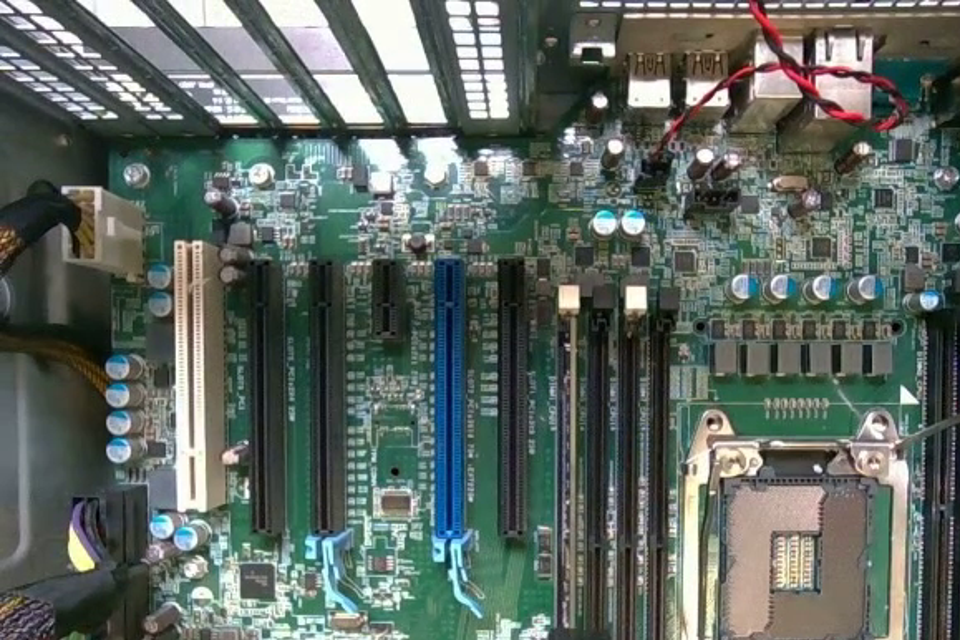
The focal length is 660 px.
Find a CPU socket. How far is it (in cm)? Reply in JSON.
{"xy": [795, 564], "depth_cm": 22.1}
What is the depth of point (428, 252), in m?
0.220
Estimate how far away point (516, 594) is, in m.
0.223
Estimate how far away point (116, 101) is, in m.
0.192
